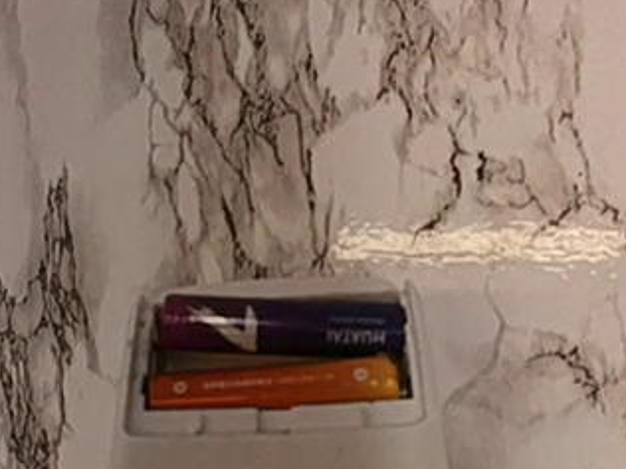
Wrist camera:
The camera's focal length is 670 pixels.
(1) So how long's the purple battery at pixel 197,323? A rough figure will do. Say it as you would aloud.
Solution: Forty-three millimetres.
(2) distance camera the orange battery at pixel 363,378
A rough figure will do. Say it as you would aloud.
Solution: One hundred nine millimetres.
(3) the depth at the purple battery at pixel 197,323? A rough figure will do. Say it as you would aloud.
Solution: One hundred fifteen millimetres.
